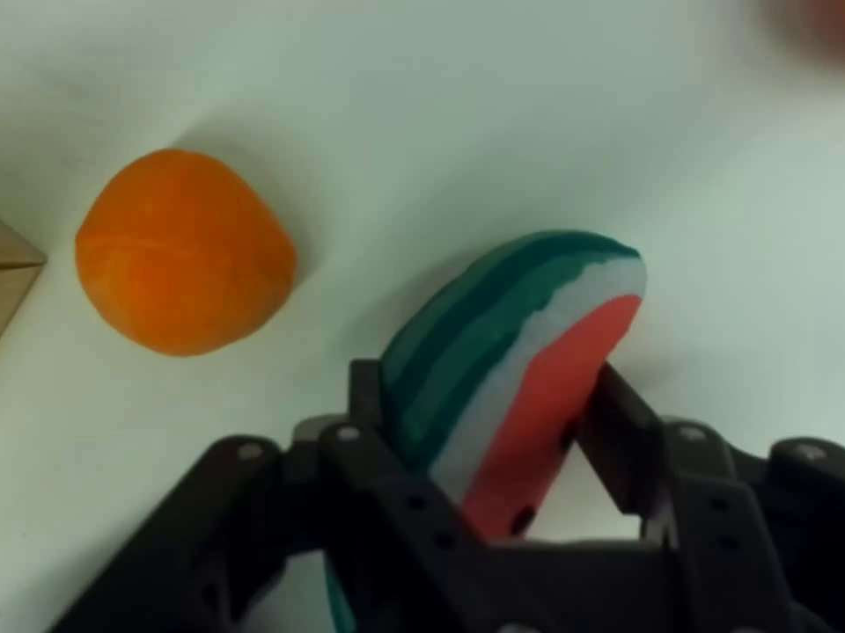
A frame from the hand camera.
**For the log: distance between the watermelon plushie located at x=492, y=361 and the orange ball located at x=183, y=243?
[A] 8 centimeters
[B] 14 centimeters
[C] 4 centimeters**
A

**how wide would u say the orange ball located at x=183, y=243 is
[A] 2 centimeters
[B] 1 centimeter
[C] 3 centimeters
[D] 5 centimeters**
D

